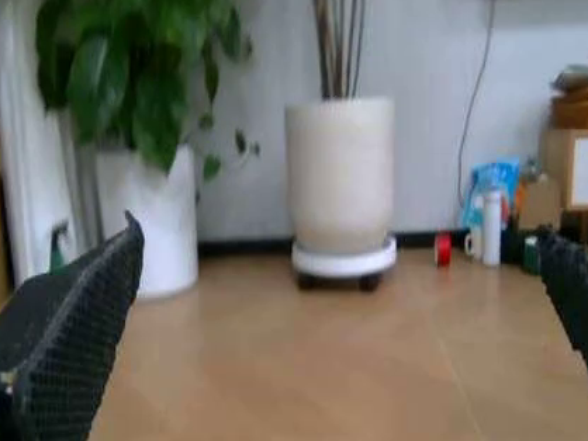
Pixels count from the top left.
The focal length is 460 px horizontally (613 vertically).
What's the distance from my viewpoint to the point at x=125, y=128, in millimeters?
1618 millimeters
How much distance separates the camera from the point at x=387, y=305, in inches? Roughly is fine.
59 inches
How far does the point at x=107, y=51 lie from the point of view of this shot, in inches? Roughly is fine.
58 inches
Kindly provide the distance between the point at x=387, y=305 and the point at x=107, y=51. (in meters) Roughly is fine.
1.11 meters
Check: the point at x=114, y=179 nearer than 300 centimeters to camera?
Yep
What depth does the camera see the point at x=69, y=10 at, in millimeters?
1511 millimeters
